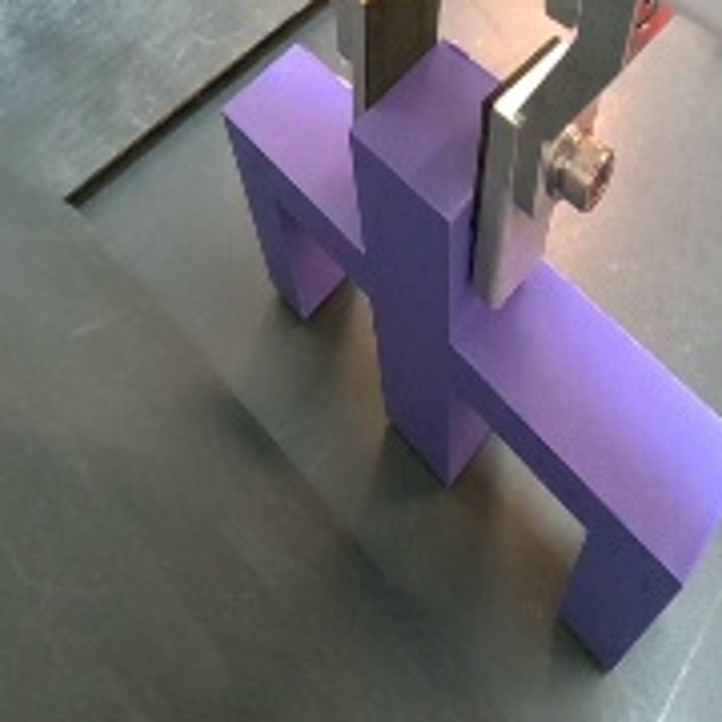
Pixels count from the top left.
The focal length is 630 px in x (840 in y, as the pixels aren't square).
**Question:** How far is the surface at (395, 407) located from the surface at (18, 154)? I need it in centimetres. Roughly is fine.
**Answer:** 18cm

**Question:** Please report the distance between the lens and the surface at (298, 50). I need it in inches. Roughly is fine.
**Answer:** 8in

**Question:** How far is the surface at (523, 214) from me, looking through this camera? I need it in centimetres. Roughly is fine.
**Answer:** 13cm

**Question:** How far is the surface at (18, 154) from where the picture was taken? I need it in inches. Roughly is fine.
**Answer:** 10in

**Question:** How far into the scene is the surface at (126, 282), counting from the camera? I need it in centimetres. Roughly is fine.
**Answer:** 24cm

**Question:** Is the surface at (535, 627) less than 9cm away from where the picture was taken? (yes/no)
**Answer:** no

